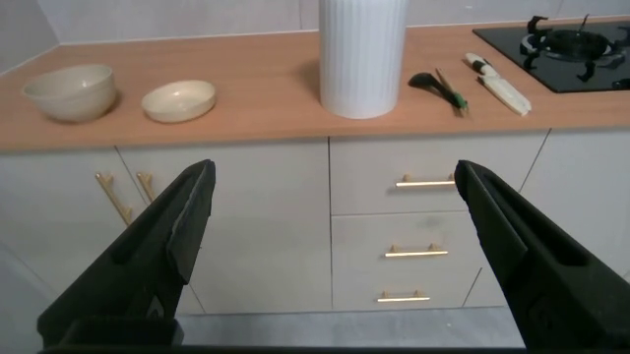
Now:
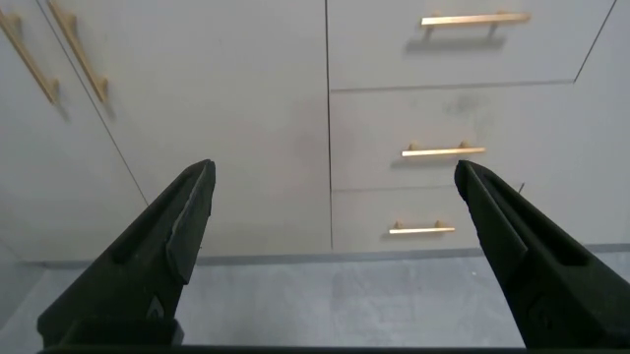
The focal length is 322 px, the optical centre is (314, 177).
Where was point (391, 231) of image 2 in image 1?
[379, 300]
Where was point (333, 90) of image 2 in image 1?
[334, 215]
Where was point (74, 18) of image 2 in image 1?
[150, 176]
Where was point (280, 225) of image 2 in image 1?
[291, 293]
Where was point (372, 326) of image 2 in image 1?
out of view
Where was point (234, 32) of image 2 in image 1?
[263, 185]
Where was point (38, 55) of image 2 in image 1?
[121, 194]
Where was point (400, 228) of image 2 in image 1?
[386, 297]
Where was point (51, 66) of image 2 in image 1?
[128, 200]
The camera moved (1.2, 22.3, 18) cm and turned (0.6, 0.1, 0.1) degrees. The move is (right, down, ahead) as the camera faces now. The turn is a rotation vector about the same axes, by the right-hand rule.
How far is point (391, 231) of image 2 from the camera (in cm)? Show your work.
In image 1: (379, 300)
Lens distortion: small
Without the rotation = (379, 300) rotated by (-0.6, -0.1, -0.1) degrees = (379, 304)
Disparity in y = 304 − 231 = 73 px
Pixels from centre = 304 − 177 = 127 px
Depth = (focal length × move down − pixels from centre × move ahead) / disparity = (322 × 22.3 − 127 × 18) / 73 = (7180.6 − 2286) / 73 = 4894.6 / 73 = 67.0 cm
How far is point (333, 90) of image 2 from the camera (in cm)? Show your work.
In image 1: (334, 215)
Lens distortion: small
Without the rotation = (334, 215) rotated by (-0.6, -0.1, -0.1) degrees = (334, 218)
Disparity in y = 218 − 90 = 128 px
Pixels from centre = 218 − 177 = 41 px
Depth = (focal length × move down − pixels from centre × move ahead) / disparity = (322 × 22.3 − 41 × 18) / 128 = (7180.6 − 738) / 128 = 6442.6 / 128 = 50.3 cm
